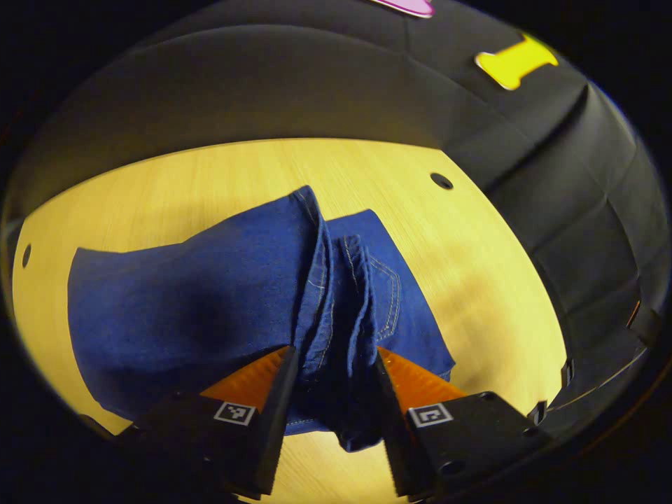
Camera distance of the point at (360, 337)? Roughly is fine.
14 centimeters

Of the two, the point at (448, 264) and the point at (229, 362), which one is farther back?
The point at (448, 264)

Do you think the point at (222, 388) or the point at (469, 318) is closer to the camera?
The point at (222, 388)

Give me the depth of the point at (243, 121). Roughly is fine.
25 centimeters

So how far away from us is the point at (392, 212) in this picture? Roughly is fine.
30 centimeters

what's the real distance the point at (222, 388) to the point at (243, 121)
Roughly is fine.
34 centimeters

